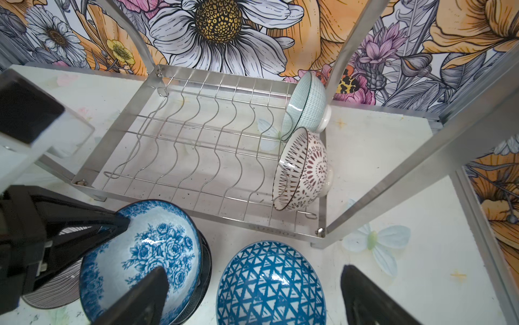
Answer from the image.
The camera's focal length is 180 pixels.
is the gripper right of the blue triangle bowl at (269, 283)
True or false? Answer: False
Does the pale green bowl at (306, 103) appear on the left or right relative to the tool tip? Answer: The answer is right.
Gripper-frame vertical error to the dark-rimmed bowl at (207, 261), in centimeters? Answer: Move 10.0 cm down.
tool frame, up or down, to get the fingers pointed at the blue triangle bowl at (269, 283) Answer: It's down.
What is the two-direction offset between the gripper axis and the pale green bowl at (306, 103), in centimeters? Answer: Shift 7.9 cm to the right and 5.1 cm up.
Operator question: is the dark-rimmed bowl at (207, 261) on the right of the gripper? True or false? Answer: False
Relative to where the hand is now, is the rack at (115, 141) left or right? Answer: Left for the rack at (115, 141).
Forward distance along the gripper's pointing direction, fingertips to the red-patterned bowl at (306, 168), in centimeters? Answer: That'd be 12.1 cm.
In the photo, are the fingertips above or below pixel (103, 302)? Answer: In the photo, the fingertips are above pixel (103, 302).
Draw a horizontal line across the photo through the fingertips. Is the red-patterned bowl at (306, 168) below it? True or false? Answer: False.
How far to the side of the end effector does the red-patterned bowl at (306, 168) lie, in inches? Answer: Approximately 2.4 in to the right.
